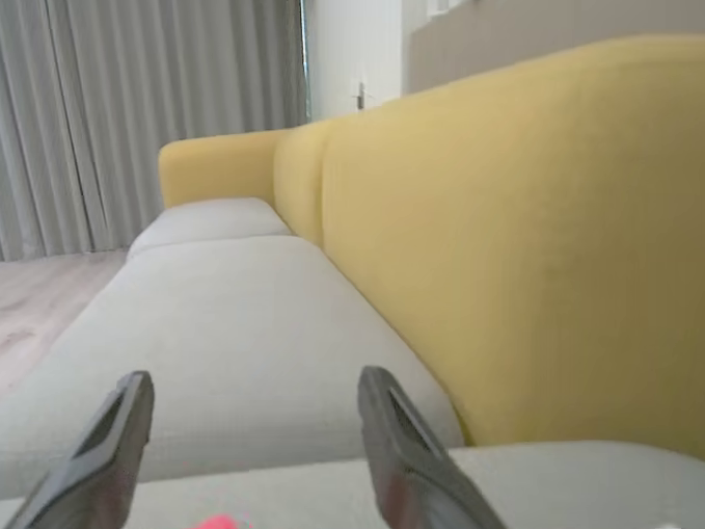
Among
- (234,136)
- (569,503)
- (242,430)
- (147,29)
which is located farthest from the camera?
(147,29)

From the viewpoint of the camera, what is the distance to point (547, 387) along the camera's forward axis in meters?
0.54

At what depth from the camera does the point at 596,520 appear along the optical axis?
34.3 cm

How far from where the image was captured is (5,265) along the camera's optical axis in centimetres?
298.8

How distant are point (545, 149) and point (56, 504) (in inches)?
20.43

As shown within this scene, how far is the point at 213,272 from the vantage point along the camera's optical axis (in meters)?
1.04

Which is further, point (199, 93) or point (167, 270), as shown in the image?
point (199, 93)

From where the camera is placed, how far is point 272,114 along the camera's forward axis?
3.45 metres

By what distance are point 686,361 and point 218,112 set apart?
3.24 metres

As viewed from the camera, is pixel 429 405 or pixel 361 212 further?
pixel 361 212

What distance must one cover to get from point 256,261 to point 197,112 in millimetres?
2519

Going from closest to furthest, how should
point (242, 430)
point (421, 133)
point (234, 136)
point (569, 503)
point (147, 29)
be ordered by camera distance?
1. point (569, 503)
2. point (242, 430)
3. point (421, 133)
4. point (234, 136)
5. point (147, 29)

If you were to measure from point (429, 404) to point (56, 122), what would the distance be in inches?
133.29

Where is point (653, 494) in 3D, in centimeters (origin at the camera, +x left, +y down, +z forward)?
(-21.2, 16.3, 38.3)

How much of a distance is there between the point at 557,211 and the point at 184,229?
4.974 feet

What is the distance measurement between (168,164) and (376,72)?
4.030ft

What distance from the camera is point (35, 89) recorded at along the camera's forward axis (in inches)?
120.64

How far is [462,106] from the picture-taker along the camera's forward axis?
69.2 cm

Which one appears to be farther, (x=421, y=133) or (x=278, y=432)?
(x=421, y=133)

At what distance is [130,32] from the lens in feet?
10.35

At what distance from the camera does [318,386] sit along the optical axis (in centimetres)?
56.9

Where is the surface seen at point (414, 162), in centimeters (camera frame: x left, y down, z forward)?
(-8.4, -14.2, 79.3)

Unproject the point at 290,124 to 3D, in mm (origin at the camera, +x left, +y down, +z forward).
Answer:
(418, -904, 3493)
